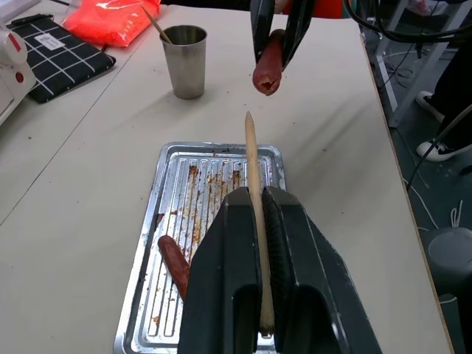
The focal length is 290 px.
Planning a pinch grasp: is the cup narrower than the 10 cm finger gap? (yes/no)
yes

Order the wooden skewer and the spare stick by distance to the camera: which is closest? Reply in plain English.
The wooden skewer is the nearer one.

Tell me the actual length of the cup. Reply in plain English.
Around 9.6 cm long.

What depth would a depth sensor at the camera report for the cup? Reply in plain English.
It's 37.0 cm away.

